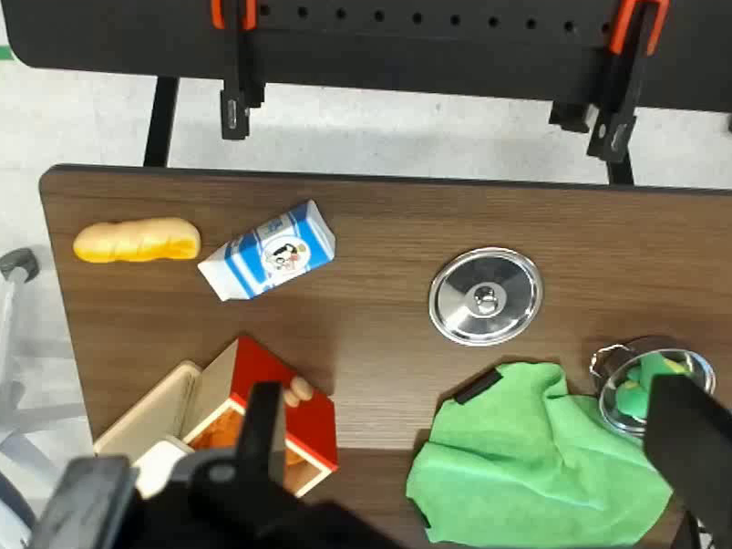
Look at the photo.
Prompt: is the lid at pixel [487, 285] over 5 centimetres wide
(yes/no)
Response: Yes

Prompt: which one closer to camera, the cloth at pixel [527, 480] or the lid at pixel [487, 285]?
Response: It looks like the lid is nearer.

